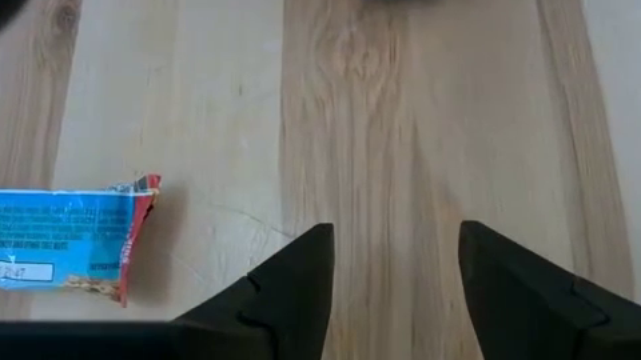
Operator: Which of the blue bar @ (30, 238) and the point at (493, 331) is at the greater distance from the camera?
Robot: The blue bar @ (30, 238) is the more distant one.
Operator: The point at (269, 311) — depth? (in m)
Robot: Estimated at 0.064m.
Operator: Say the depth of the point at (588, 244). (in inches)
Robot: It's about 4.8in away.
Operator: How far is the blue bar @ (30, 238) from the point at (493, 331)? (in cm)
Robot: Around 14.2cm.
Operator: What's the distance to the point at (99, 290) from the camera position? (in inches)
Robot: 5.6in from the camera.
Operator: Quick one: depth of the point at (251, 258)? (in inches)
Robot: Close to 5.7in.
